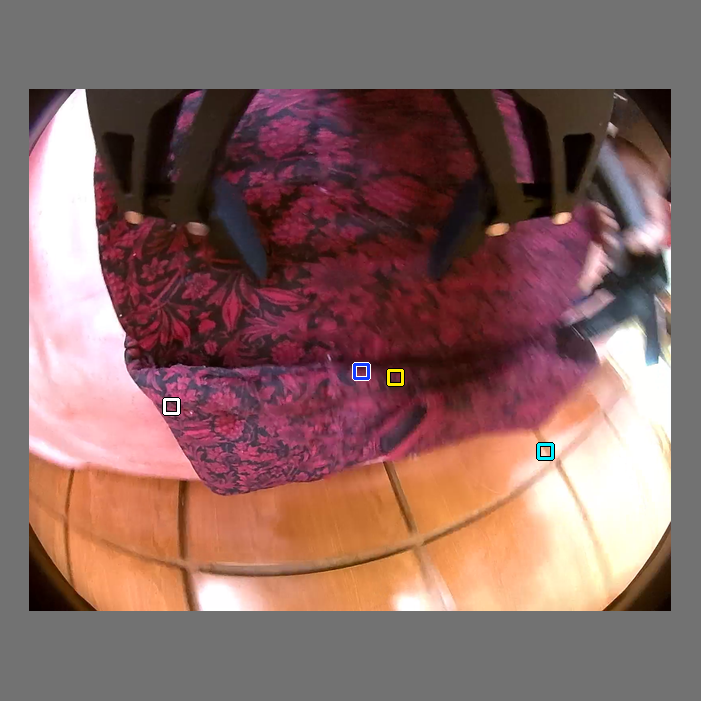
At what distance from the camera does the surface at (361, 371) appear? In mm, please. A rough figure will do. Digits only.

156

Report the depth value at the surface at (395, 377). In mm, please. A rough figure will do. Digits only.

167

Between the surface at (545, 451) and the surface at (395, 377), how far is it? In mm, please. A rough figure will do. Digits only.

572

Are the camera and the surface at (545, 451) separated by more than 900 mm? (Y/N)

N.

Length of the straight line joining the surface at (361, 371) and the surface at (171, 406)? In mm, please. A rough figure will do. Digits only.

122

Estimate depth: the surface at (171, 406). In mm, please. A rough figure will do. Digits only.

113

